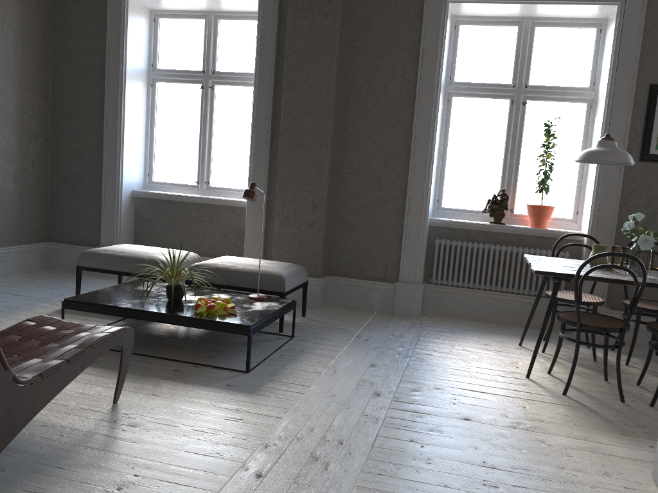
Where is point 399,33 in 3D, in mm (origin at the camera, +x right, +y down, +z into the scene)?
(401, -1871, 4985)

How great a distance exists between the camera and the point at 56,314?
14.2 feet

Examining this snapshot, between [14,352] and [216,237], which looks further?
[216,237]

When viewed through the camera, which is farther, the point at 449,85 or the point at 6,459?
the point at 449,85

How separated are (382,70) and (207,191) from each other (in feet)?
7.28

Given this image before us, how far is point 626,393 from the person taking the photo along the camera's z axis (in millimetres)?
3602

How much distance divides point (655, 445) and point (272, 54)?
428cm

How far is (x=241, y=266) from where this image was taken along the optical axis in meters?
4.44

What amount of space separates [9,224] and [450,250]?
423 cm

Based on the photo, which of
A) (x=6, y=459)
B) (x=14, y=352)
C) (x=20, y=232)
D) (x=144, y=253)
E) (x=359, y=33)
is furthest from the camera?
(x=20, y=232)

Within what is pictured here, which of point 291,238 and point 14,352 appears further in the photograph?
point 291,238

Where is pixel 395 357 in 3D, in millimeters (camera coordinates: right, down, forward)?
(292, 771, 3958)

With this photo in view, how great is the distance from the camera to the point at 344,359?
383cm

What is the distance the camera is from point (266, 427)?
2.72 meters

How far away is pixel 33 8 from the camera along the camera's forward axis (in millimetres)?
5491

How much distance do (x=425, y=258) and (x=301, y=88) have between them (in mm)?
1878

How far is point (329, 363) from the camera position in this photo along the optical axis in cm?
372

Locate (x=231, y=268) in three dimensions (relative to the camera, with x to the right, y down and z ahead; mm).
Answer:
(-950, 167, 4412)

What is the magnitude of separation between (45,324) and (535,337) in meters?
3.67

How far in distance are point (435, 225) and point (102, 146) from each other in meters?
3.42

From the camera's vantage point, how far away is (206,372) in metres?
3.38

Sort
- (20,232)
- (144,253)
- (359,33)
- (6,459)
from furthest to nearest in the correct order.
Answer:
1. (20,232)
2. (359,33)
3. (144,253)
4. (6,459)

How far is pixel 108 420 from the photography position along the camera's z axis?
266 centimetres
